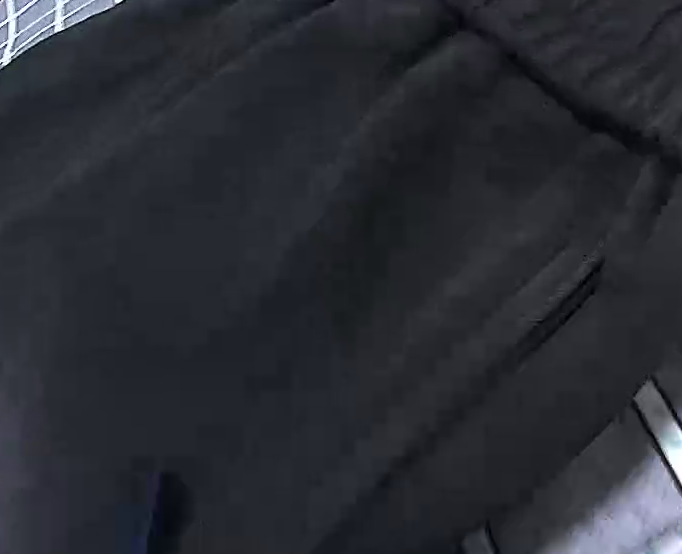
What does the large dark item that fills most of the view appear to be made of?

It appears to be made of fabric.

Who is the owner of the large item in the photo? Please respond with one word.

Unknown

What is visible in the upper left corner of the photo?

A white grid of thin bars or wires is visible there.

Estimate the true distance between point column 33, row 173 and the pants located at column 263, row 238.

139 millimetres

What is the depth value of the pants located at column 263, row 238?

122 millimetres

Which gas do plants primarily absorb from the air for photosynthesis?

Carbon dioxide

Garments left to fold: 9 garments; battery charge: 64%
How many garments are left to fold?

9 garments

